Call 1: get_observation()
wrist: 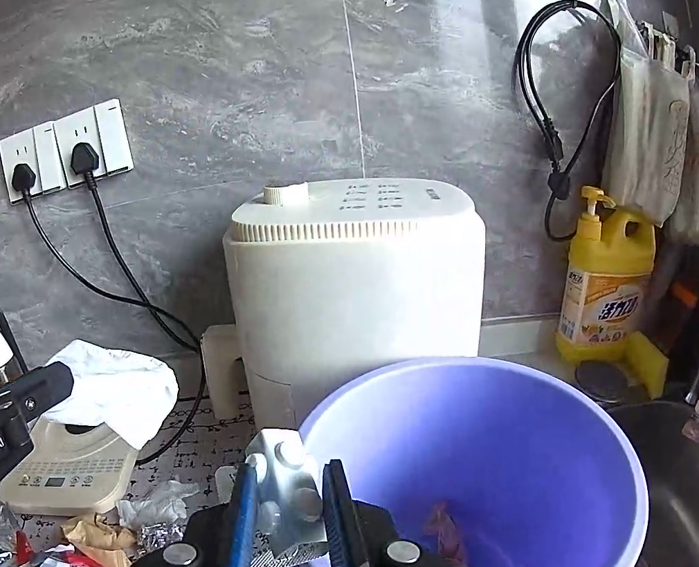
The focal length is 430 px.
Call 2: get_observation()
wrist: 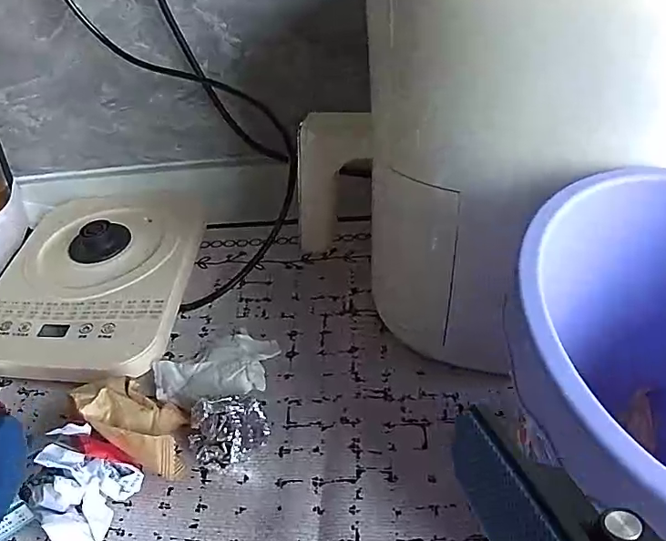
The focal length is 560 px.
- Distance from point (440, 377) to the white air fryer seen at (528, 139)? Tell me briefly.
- Around 17.4 cm, point to point.
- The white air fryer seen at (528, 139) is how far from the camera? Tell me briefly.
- The depth is 25.0 cm.
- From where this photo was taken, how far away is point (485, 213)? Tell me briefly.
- The camera is 28.2 cm from point (485, 213).
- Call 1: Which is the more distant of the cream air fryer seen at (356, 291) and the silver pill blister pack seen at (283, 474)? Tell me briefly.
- The cream air fryer is deeper.
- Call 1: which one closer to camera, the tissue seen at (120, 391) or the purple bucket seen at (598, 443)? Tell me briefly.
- The tissue is nearer the lens.
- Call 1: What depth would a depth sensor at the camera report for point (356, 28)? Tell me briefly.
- The camera is 41.9 cm from point (356, 28).
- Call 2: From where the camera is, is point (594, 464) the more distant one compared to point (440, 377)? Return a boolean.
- false
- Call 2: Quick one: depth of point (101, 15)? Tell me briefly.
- Point (101, 15) sits about 42.1 cm away.
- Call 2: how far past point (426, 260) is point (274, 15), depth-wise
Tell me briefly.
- 11.1 cm farther.
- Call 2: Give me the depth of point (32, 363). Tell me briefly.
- 34.3 cm from the camera.
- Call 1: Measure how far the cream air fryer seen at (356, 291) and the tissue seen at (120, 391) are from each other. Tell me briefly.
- That's roughly 15.4 cm.
